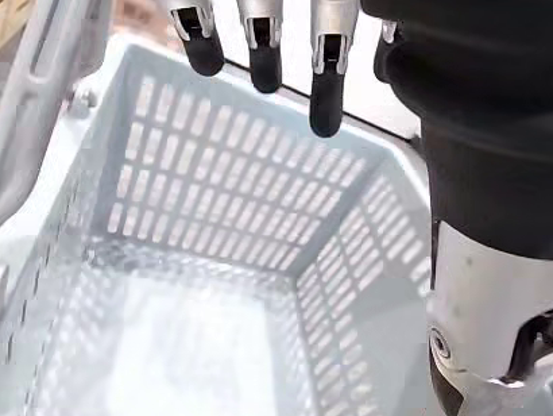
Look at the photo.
Which is further into the scene, the point at <340, 359> or the point at <488, 393>? Reply in plain English.

Measured from the camera, the farther of the point at <340, 359> and the point at <488, 393> is the point at <340, 359>.

Is the distance from the camera to the point at <525, 396> greater than the distance to the point at <314, 251>? Return a boolean.

False

What's the depth of the point at <157, 150> in this frame (centimeters)? Reply in plain English.

The camera sees the point at <157, 150> at a depth of 36.5 cm.

What's the camera depth reading for the point at <208, 373> (centimeters)? Reply in plain English.

The distance from the camera to the point at <208, 373> is 37.1 cm.

Tell me how far into the scene the point at <323, 300> sits, measured from the camera. In centimeters, please. Reply in plain English.

The point at <323, 300> appears at a camera distance of 41.6 cm.

